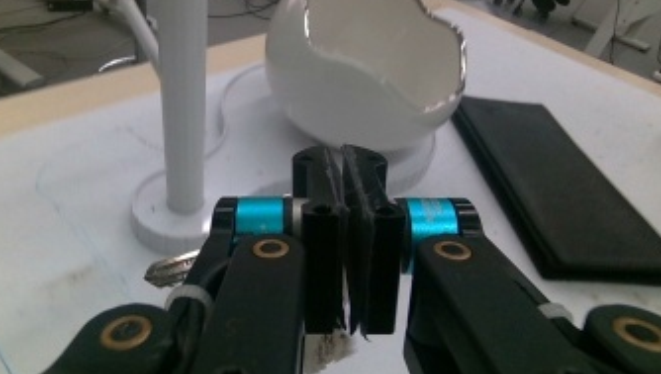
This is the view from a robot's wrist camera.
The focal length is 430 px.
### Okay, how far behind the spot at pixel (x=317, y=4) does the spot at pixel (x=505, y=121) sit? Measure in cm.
8.4 centimeters

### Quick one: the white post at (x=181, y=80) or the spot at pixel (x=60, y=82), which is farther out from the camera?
the spot at pixel (x=60, y=82)

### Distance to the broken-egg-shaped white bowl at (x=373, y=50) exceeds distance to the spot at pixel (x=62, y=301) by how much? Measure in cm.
14.5 centimeters

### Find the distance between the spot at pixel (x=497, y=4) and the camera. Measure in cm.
298.6 centimeters

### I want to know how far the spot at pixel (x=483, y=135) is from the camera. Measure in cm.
35.0 centimeters

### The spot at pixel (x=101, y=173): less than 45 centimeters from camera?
yep

